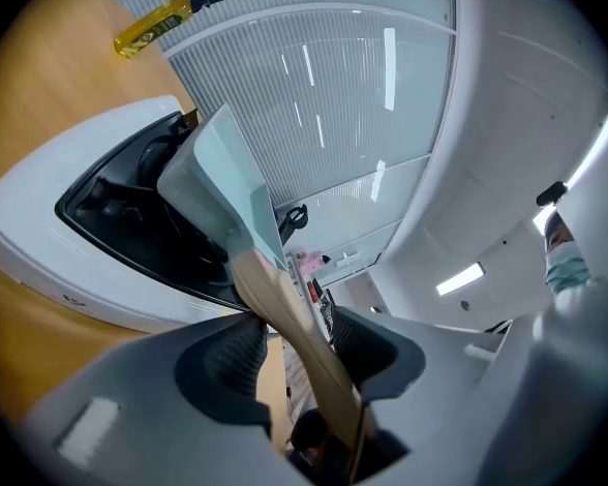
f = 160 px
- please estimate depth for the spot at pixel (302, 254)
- 6.0 feet
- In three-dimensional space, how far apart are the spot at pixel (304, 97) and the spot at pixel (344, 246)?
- 6.0 feet
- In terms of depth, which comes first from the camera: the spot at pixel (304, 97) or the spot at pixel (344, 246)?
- the spot at pixel (304, 97)
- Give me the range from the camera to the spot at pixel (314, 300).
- 5.1 feet
